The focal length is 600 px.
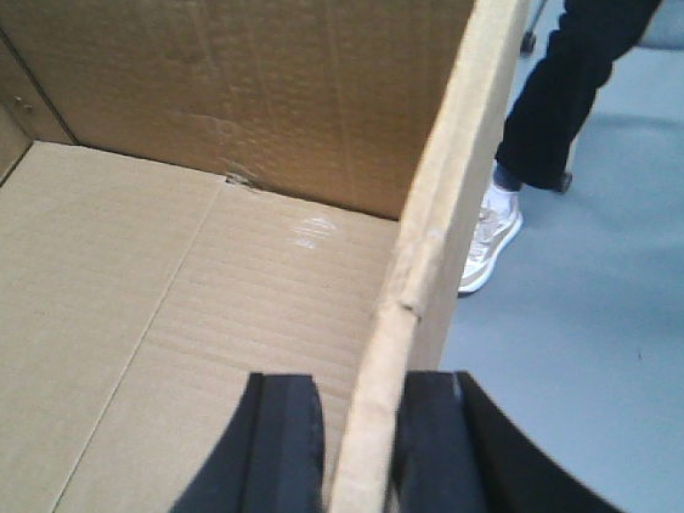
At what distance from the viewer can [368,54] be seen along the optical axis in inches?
10.24

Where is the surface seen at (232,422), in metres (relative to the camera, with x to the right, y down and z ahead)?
(-0.017, 0.026, 0.095)

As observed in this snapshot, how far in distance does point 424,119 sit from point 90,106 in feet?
0.680

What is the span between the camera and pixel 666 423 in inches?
44.45

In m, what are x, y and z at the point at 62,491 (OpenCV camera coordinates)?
(-0.131, 0.110, 0.287)

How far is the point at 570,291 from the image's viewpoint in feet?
4.119

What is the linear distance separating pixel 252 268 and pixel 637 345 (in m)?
1.087

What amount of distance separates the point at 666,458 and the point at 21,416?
1.135m

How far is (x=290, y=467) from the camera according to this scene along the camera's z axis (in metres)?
0.084

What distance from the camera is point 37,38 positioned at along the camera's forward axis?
0.329m

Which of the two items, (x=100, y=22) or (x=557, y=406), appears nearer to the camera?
(x=100, y=22)

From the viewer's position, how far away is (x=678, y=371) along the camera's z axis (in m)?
1.185

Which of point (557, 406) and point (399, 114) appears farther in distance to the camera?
point (557, 406)

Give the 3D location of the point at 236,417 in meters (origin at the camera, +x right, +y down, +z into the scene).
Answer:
(-0.017, 0.025, 0.096)

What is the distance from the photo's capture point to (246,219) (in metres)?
0.364

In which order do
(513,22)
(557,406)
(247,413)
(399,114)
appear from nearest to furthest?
(247,413) → (513,22) → (399,114) → (557,406)

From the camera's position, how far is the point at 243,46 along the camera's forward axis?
27.9 centimetres

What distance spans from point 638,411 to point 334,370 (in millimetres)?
988

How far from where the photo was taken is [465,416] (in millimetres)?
96

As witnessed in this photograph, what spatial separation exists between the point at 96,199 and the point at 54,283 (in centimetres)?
5.9

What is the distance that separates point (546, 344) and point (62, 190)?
3.376 feet

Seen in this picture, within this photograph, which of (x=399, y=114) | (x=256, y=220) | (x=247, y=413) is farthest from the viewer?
(x=256, y=220)
